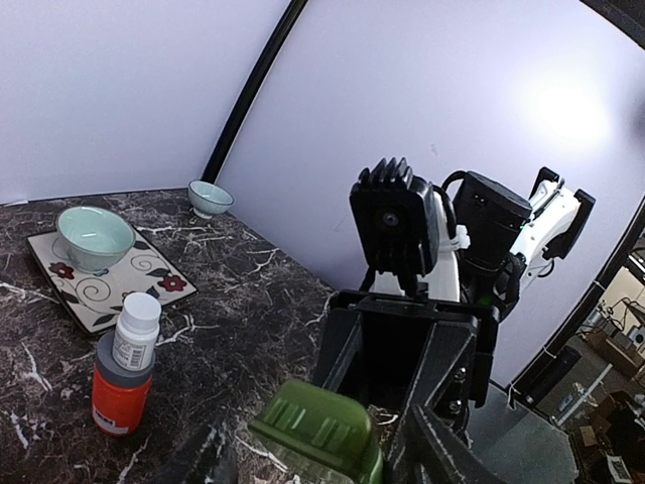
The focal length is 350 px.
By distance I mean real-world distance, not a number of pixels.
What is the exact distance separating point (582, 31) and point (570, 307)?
0.658 meters

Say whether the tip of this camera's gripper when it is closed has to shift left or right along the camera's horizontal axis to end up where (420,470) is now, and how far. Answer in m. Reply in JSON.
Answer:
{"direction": "right", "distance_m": 0.020}

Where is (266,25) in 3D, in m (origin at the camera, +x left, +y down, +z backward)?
(0.124, -0.571, -0.778)

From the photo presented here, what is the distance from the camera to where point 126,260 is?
48.9 centimetres

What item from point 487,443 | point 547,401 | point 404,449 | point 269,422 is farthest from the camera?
point 547,401

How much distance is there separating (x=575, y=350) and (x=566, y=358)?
0.031 meters

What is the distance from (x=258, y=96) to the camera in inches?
35.19

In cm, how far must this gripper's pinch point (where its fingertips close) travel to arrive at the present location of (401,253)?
9.4

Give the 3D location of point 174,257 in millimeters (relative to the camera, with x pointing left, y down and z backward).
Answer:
(249, 25, -587)

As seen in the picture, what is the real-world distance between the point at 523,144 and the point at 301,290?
588 millimetres

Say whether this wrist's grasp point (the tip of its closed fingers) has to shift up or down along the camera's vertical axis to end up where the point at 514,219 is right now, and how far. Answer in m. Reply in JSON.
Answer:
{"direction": "up", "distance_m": 0.070}

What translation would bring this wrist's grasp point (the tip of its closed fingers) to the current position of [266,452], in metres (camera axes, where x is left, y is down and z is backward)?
(0.056, 0.183, -0.250)

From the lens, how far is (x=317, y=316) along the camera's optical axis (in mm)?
661

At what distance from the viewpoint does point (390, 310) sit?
7.11 inches

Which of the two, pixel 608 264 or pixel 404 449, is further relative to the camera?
pixel 608 264

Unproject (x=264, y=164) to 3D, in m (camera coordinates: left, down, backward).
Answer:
(0.134, -0.214, -0.917)

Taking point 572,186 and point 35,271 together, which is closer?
point 35,271

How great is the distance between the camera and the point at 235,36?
0.721 metres

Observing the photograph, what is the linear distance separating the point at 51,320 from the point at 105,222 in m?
0.178

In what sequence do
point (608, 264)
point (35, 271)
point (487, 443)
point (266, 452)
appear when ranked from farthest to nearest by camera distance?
1. point (608, 264)
2. point (487, 443)
3. point (35, 271)
4. point (266, 452)

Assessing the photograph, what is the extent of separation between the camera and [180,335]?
0.438 metres

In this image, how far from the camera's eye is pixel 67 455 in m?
0.216

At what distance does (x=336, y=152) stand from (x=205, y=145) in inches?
14.02

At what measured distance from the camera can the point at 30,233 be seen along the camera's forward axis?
41.5 cm

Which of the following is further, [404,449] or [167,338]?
[167,338]

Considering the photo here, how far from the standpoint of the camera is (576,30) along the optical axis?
535mm

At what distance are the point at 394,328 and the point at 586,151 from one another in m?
0.744
